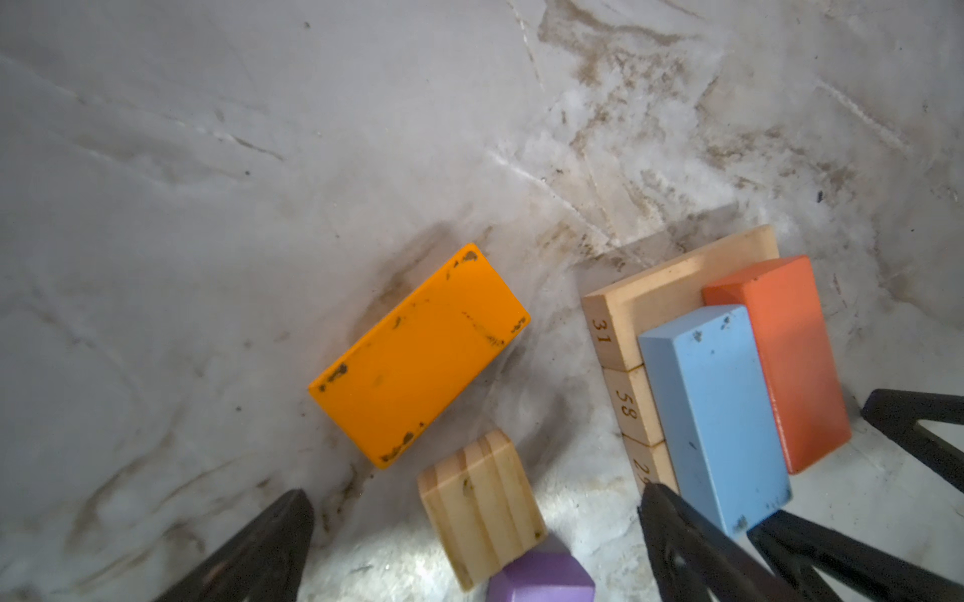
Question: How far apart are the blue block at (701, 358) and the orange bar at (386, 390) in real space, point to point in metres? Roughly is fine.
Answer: Roughly 0.09 m

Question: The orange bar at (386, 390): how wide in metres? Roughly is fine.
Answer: Roughly 0.03 m

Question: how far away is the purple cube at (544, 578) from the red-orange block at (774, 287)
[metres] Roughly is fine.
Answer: Roughly 0.11 m

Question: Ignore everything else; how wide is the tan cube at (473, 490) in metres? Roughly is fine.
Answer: Roughly 0.03 m

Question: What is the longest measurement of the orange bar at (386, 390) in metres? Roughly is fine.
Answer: Roughly 0.06 m

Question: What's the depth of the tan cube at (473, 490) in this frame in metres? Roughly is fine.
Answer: Roughly 0.10 m

